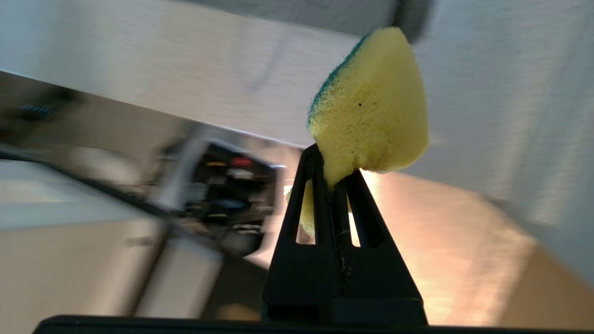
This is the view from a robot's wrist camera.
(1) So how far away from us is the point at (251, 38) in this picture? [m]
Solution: ~0.26 metres.
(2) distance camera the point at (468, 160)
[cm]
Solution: ~25 centimetres.
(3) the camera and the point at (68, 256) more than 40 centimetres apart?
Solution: No.
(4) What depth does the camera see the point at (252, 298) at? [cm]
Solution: ~32 centimetres.
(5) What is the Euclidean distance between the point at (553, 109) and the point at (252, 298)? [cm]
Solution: ~33 centimetres.
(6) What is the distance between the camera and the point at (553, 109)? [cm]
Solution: ~25 centimetres.
